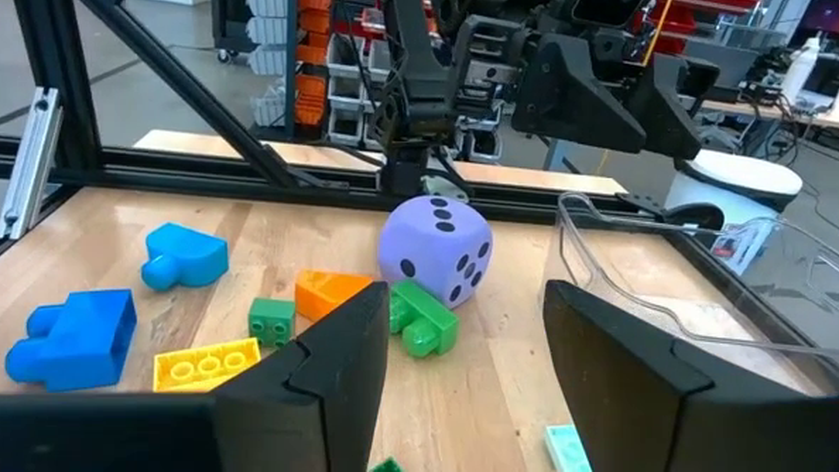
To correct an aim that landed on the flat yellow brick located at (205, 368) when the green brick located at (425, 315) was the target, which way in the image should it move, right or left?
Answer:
right
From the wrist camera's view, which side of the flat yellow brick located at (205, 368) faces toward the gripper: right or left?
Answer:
right
